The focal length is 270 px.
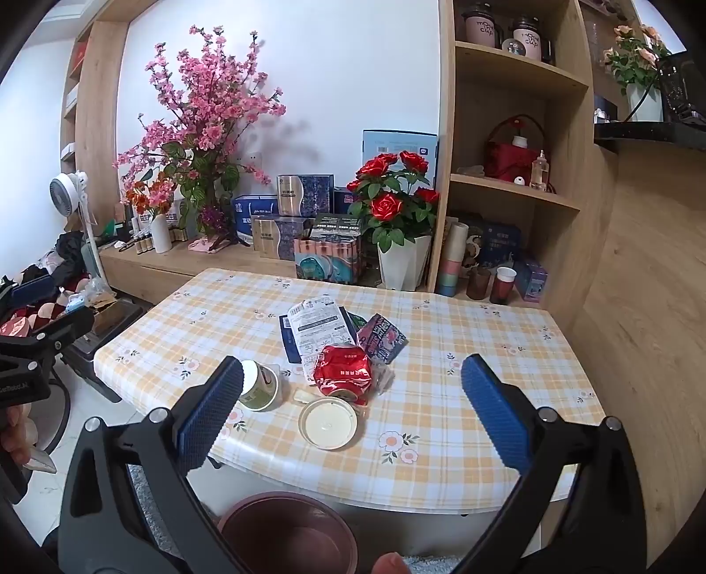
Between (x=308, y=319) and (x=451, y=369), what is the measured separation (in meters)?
0.311

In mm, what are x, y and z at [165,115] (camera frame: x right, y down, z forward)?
(-1097, -976, 1069)

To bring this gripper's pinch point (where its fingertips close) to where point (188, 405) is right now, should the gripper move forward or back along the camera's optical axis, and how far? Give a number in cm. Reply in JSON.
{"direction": "back", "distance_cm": 5.8}

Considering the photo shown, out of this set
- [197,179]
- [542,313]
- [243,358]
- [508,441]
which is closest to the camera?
[508,441]

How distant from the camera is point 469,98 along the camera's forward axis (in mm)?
751

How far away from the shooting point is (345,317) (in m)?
0.561

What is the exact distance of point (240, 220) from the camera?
1.151 metres

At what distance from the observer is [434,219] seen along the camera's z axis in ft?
2.368

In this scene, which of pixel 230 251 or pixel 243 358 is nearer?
pixel 243 358

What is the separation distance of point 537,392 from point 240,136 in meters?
1.442

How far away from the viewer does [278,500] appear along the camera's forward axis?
386 mm

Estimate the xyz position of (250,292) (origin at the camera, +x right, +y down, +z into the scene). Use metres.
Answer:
(-0.305, 0.028, 0.767)

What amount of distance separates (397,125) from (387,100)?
0.112 metres

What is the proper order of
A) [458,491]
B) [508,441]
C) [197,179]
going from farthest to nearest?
[197,179]
[458,491]
[508,441]

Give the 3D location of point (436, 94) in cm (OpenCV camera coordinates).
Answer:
(31.2, -71.3, 81.3)

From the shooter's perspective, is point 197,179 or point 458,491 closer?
point 458,491

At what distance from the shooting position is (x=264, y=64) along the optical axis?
2.889 feet

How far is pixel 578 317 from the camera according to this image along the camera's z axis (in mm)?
664

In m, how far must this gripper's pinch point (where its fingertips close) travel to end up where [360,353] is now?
0.353

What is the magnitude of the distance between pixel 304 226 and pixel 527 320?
2.650 feet

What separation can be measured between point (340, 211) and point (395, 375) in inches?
27.31

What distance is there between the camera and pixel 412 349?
57.4 centimetres

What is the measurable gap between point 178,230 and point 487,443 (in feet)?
5.179

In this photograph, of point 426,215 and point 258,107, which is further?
point 258,107

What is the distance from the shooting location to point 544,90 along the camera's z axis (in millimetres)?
547

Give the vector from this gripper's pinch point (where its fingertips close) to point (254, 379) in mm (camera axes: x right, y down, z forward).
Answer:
(-156, 113, 257)

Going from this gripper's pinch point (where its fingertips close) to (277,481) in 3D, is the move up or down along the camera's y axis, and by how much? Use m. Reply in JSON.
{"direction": "down", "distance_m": 0.261}
